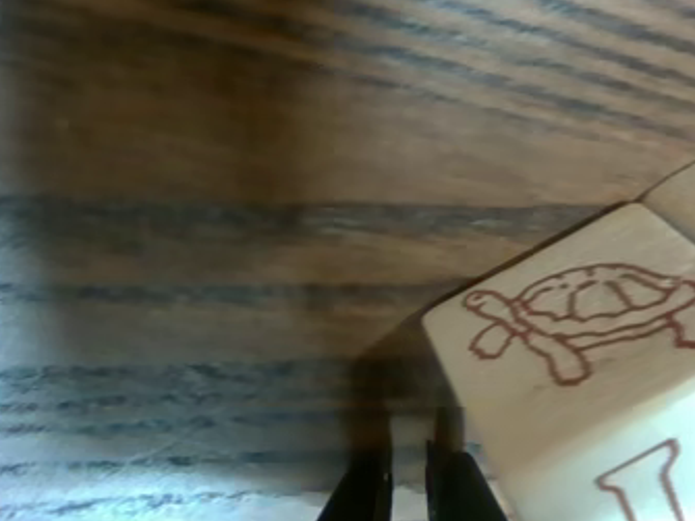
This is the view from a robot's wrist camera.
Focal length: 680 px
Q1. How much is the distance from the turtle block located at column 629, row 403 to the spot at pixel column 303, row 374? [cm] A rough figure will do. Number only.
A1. 4

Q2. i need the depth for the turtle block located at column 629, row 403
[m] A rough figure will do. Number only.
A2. 0.06

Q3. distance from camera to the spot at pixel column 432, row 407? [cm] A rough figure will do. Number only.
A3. 9

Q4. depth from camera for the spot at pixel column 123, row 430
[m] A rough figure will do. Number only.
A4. 0.09

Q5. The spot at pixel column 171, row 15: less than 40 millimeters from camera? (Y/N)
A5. N

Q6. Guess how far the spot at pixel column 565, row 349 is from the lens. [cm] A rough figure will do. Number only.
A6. 7

